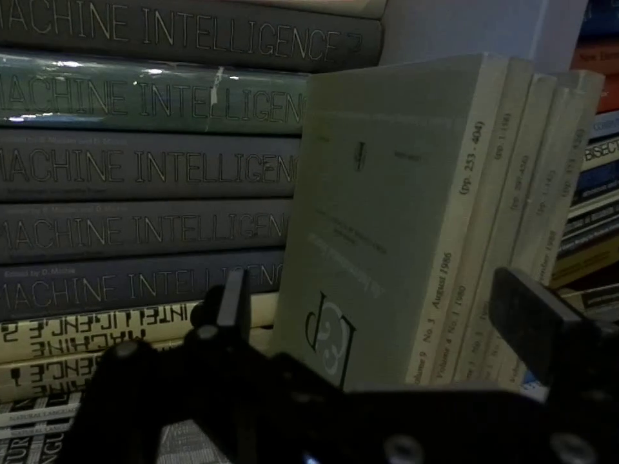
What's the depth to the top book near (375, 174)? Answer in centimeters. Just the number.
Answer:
20.9
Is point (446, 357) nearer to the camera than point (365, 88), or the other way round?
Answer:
point (446, 357)
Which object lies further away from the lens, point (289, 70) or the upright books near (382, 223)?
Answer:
point (289, 70)
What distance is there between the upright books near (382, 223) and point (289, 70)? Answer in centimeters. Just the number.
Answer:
15.0
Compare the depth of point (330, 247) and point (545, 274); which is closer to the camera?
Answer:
point (545, 274)
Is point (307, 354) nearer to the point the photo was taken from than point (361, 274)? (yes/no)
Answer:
No
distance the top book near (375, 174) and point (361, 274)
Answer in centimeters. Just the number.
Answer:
4.8
